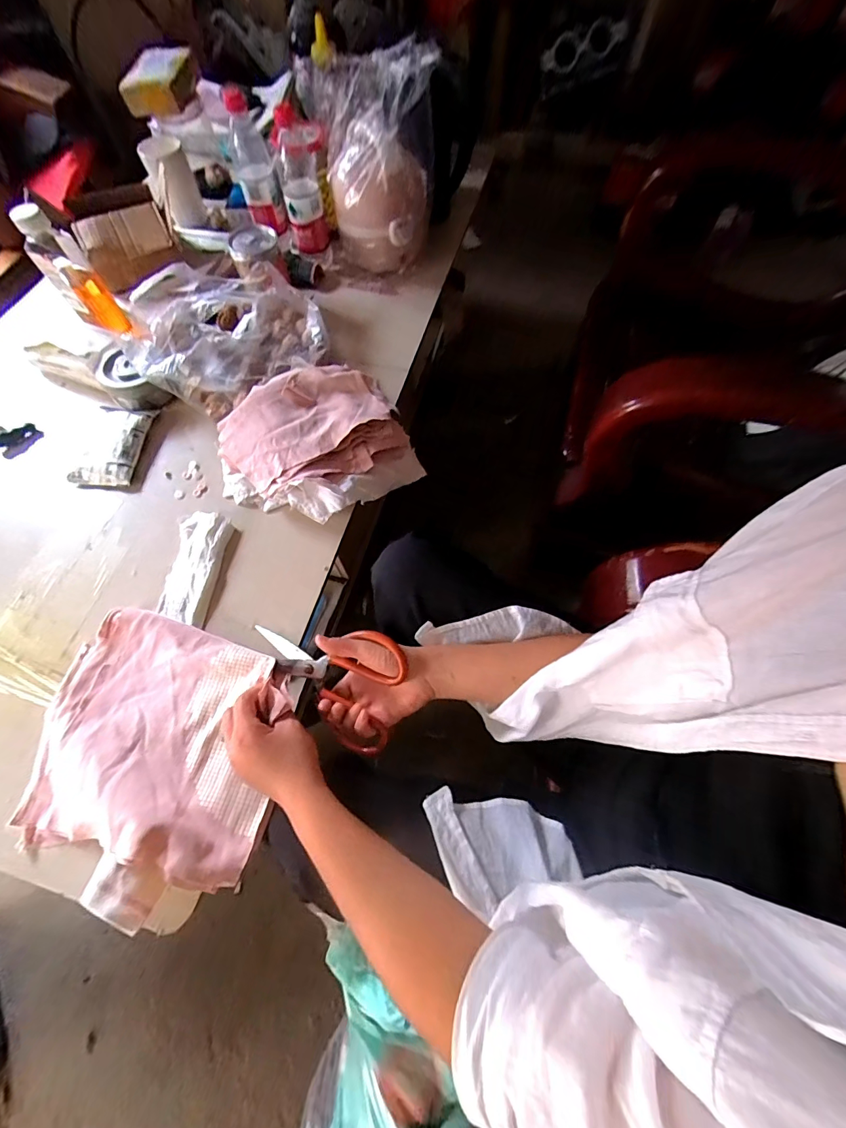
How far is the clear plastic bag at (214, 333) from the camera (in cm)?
67.7
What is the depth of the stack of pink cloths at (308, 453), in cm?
60.5
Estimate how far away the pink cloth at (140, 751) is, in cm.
43.7
